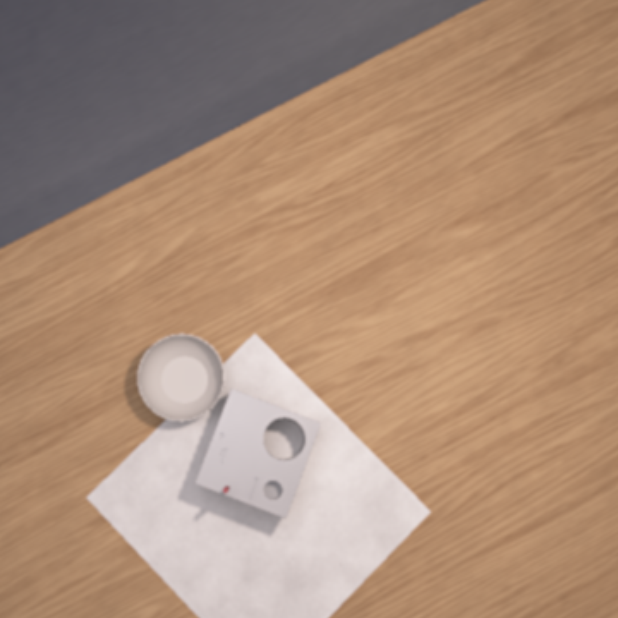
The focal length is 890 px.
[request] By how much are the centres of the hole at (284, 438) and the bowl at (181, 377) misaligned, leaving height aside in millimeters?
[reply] Around 146 millimetres.
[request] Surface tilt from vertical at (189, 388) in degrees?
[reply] Around 90 degrees.
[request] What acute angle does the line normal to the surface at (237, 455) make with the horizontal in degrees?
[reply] Around 90 degrees.
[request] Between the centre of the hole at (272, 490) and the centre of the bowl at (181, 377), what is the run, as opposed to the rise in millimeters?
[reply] Around 175 millimetres.
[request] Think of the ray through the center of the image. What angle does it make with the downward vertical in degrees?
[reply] Around 9 degrees.
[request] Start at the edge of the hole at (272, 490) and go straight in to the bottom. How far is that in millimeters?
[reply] Around 21 millimetres.
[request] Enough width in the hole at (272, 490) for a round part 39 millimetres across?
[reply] No.
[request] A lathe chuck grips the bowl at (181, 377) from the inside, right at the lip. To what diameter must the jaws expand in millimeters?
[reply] Around 104 millimetres.
